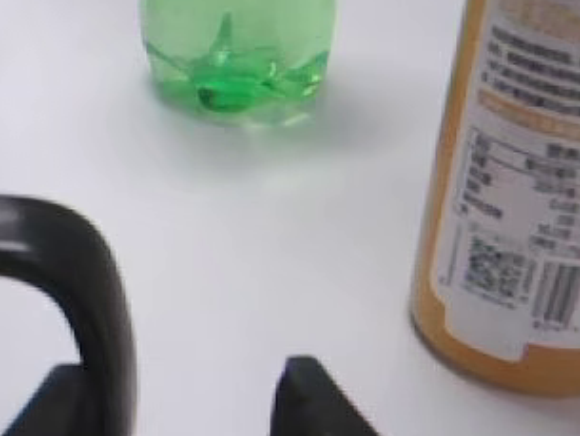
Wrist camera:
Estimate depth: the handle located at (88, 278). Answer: 4.3 in
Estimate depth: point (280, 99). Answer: 10.9 in
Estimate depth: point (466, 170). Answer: 6.8 in
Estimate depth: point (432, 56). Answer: 12.5 in
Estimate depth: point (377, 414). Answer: 7.3 in
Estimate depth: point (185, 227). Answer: 9.2 in
